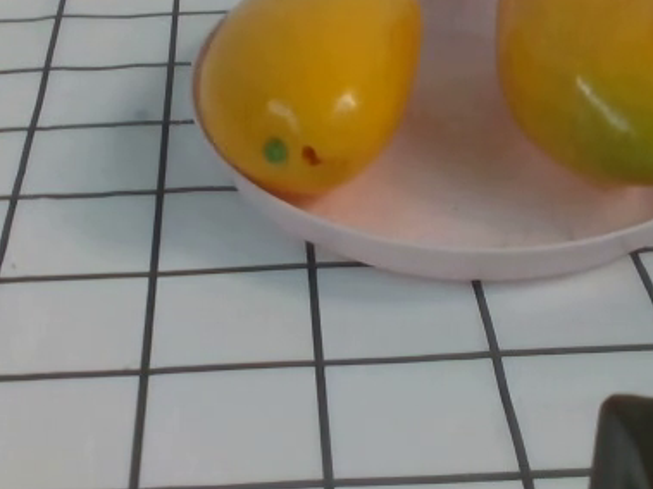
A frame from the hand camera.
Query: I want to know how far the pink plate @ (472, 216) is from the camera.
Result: 32.9 centimetres.
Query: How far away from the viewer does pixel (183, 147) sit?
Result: 36.0 centimetres.
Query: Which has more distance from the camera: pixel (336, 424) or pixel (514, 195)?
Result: Pixel (514, 195).
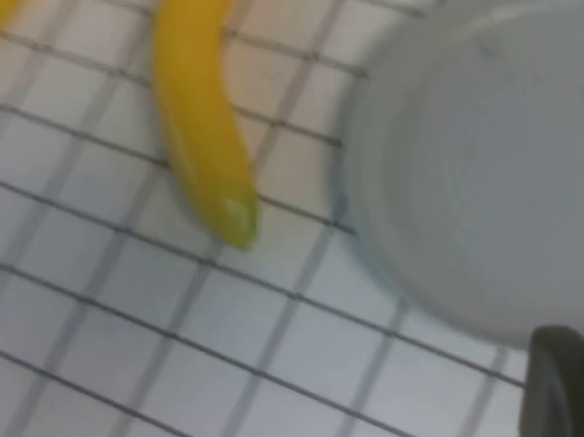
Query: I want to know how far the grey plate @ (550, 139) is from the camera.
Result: 36.2 centimetres.
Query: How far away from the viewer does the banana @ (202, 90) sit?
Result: 37.4 centimetres.
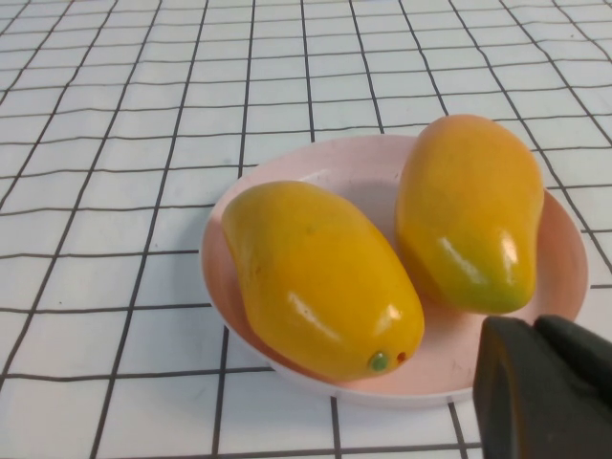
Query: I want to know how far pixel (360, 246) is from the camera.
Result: 22.5 centimetres.
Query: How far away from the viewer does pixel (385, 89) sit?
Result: 43.9 centimetres.
